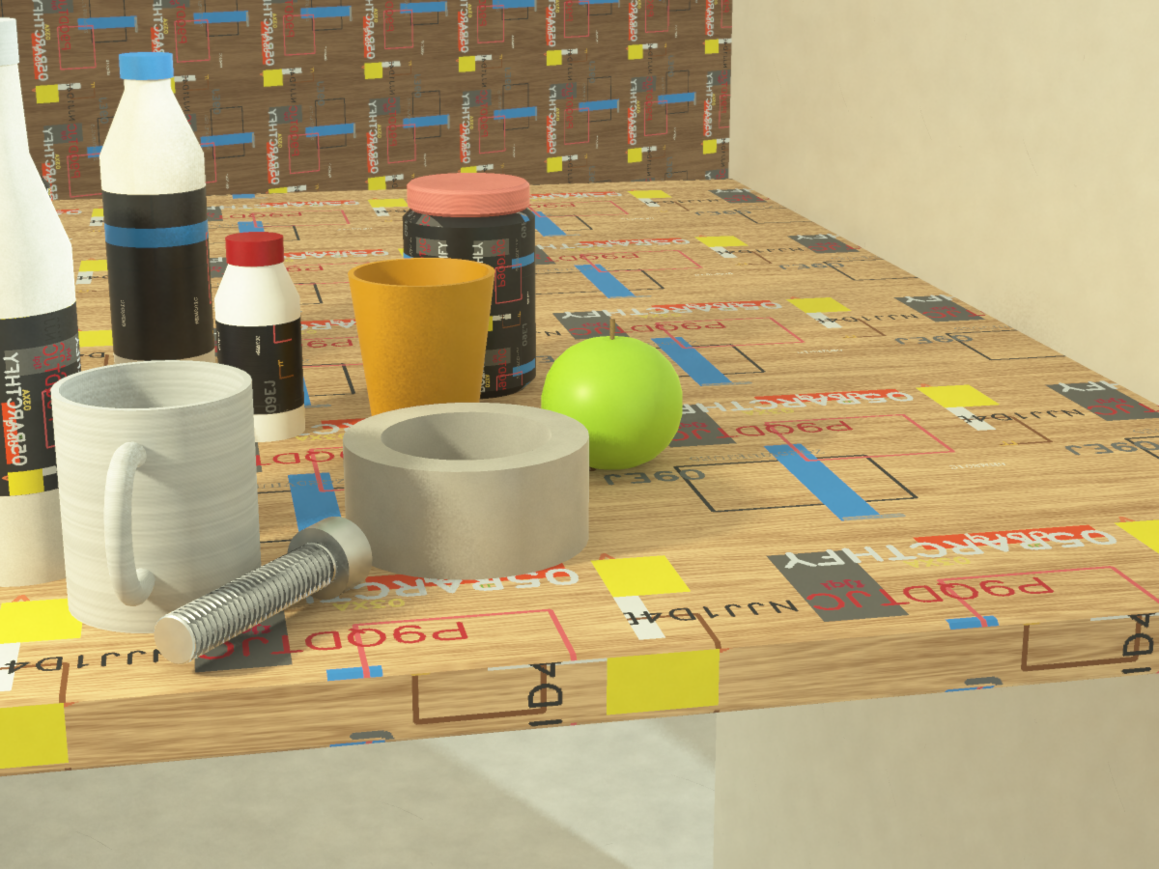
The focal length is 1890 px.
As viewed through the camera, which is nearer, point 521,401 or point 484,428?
point 484,428

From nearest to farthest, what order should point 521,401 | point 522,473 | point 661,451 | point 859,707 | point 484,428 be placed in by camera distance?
point 522,473, point 484,428, point 661,451, point 521,401, point 859,707

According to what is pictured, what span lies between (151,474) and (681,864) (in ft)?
5.419

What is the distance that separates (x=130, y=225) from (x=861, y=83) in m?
0.660

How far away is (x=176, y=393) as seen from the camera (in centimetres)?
79.4

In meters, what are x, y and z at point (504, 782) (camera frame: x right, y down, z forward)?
(-0.098, 0.457, 2.479)

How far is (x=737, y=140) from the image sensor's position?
185.0 centimetres

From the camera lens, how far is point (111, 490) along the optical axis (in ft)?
2.278

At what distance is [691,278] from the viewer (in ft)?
4.612

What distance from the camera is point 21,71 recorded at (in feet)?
14.391

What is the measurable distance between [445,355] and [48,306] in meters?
0.246

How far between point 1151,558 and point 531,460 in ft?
0.903

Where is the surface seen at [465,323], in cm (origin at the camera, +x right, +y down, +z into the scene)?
(-5.9, -5.7, 96.7)

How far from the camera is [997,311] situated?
1.274 metres

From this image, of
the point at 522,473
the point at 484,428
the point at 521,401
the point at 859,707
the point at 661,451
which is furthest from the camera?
the point at 859,707

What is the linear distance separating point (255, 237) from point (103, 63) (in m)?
3.733

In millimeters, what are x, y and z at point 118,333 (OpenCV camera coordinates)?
(-271, -59, 1108)

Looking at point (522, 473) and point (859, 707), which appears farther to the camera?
point (859, 707)

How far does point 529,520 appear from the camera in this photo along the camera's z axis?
80.2cm

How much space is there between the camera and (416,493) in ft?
2.602

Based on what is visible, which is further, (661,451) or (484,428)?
(661,451)

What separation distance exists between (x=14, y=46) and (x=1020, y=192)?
2.284 ft

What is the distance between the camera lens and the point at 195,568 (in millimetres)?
742
